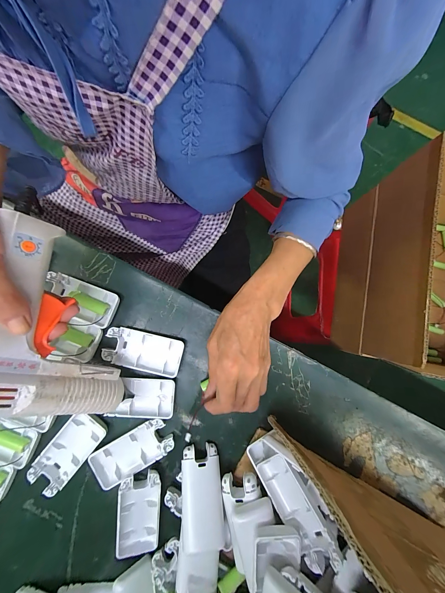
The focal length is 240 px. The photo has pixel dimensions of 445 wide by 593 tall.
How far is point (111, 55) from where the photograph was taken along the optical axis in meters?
0.15

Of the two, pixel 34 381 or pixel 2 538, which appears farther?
pixel 2 538

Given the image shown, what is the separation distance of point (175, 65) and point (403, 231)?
15.72 inches

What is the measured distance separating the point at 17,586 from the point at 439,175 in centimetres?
74.3

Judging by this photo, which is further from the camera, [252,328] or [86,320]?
[86,320]

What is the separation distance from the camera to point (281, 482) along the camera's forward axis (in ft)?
0.84

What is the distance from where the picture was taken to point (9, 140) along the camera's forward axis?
23.5 centimetres

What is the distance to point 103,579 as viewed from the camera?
10.91 inches

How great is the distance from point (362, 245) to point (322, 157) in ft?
1.05

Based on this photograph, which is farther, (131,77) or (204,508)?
(204,508)

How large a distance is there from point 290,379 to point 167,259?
0.35m

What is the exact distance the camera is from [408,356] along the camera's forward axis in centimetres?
33.4

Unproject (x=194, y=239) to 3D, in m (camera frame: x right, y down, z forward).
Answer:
(-0.059, -0.118, 0.493)

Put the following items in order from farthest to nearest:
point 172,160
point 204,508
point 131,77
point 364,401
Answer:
point 364,401 > point 204,508 > point 172,160 > point 131,77

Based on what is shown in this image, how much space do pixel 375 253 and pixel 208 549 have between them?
500mm

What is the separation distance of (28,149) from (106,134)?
0.09 meters

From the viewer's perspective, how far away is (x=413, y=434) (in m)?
0.30

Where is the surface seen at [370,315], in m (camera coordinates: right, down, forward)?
(0.270, 0.034, 0.436)

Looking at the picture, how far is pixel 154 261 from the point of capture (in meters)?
0.53

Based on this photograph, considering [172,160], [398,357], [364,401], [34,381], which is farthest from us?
[398,357]

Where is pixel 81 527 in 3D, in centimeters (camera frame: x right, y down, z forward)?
(-16.6, 27.3, 28.3)

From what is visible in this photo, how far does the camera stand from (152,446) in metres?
0.29

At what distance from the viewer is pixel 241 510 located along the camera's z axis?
0.810ft
